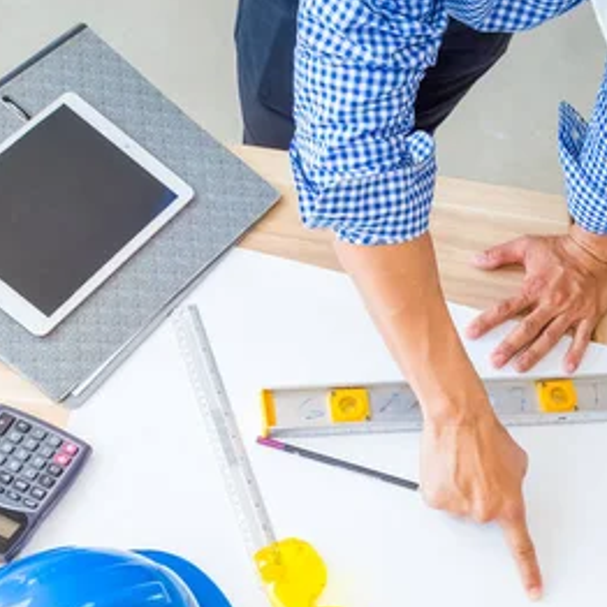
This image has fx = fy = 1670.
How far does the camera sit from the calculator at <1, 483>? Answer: Roughly 1.570 meters.
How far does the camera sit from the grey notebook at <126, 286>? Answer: Roughly 1.688 meters.
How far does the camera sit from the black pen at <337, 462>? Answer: Roughly 1.673 meters.
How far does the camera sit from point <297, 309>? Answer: Roughly 1.740 meters.
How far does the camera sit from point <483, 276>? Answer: Roughly 1.814 meters.
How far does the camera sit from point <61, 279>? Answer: Roughly 1.657 meters.
